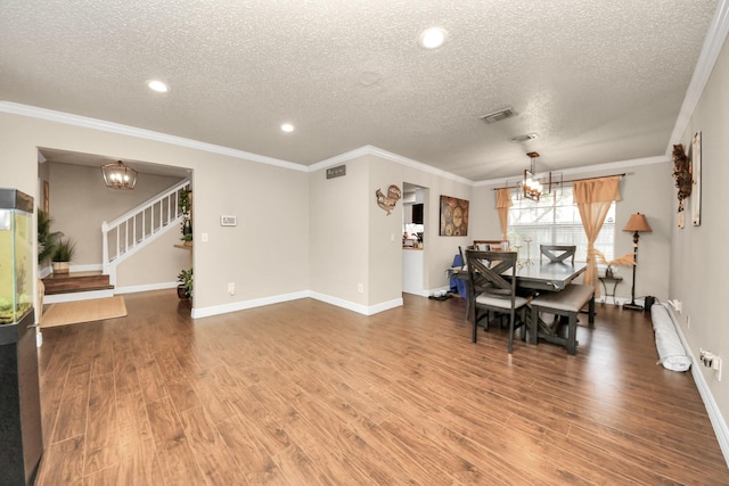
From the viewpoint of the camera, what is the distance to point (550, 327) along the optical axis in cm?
367

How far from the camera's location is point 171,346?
2975 millimetres

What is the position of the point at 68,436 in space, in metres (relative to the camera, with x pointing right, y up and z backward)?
(-1.72, -1.12, -1.66)

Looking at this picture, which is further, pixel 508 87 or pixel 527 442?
pixel 508 87

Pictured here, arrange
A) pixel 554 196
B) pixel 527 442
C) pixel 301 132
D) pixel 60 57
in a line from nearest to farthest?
pixel 527 442, pixel 60 57, pixel 301 132, pixel 554 196

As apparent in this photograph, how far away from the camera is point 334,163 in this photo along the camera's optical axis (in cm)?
467

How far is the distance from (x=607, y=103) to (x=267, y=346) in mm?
4116

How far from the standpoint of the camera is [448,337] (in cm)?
330

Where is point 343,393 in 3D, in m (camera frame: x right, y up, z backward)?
(-0.16, -1.13, -2.14)

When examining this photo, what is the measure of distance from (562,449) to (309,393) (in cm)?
161

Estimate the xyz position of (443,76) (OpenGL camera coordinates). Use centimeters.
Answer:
(63, 133, -229)

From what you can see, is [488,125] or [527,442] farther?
[488,125]

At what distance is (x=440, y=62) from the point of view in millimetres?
2090

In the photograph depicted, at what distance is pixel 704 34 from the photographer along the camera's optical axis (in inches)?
70.1

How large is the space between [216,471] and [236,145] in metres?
3.78

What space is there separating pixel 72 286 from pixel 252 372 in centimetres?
455

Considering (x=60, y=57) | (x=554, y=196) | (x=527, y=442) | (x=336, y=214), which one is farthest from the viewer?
(x=554, y=196)

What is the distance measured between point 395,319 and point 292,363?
1769 mm

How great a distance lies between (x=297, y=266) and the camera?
5.11 metres

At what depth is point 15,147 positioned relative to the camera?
2.80 m

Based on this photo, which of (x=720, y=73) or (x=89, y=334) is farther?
(x=89, y=334)

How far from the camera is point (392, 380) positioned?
2.32 meters

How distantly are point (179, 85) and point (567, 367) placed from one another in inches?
165
